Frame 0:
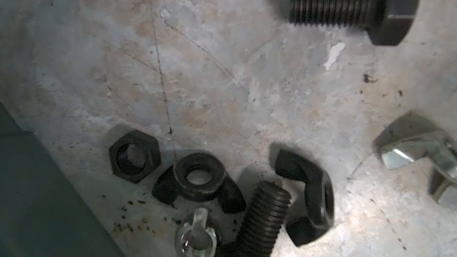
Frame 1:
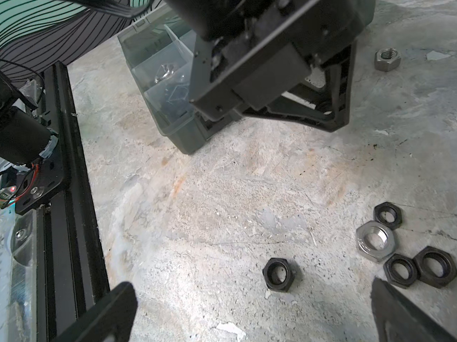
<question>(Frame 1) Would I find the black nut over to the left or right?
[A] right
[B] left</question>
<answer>[A]</answer>
